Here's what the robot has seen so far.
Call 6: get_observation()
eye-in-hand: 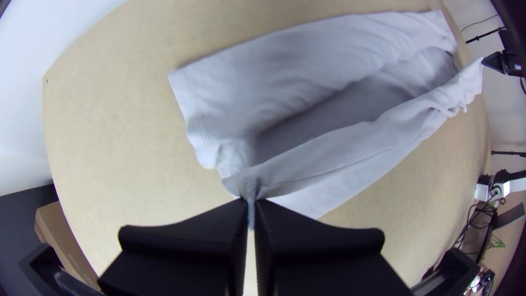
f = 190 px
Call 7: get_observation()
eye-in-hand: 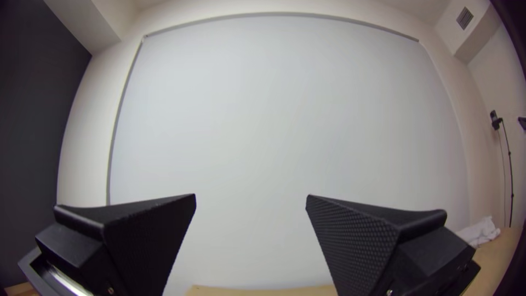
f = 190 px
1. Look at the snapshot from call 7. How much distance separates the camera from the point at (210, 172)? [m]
The point at (210, 172) appears at a camera distance of 0.605 metres.
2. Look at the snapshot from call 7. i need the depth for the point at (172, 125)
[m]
From the lens, the point at (172, 125) is about 0.654 metres away.
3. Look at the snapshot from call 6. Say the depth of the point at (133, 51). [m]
In camera coordinates, the point at (133, 51) has a depth of 0.183 metres.
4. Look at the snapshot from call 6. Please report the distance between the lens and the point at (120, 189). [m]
From where the picture was taken, the point at (120, 189) is about 0.188 metres away.
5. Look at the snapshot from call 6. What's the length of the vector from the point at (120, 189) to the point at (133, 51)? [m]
A straight line from the point at (120, 189) to the point at (133, 51) would be 0.173 metres long.
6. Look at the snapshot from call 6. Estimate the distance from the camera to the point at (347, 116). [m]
Looking through the camera, the point at (347, 116) is about 0.195 metres away.
